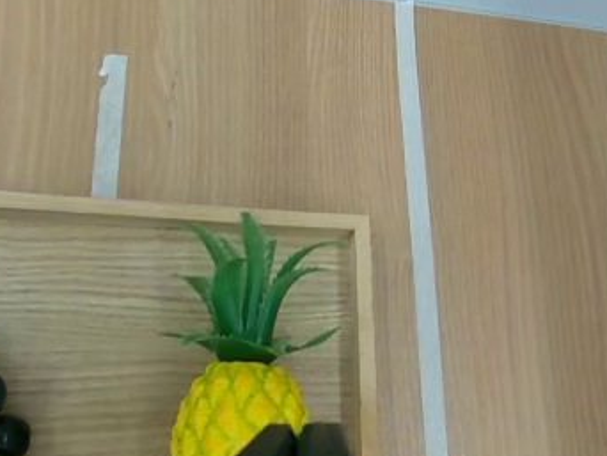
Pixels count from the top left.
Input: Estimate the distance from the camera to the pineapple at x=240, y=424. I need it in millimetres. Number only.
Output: 263
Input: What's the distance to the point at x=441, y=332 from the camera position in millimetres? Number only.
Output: 359
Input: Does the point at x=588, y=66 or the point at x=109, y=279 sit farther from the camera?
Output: point at x=588, y=66
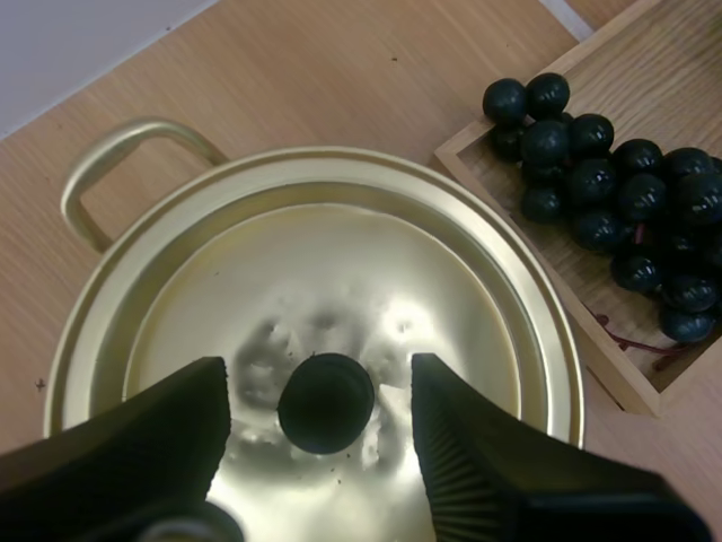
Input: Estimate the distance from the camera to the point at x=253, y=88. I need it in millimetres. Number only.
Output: 238
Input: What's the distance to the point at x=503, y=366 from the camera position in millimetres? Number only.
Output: 153
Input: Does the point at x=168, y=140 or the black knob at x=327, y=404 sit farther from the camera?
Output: point at x=168, y=140
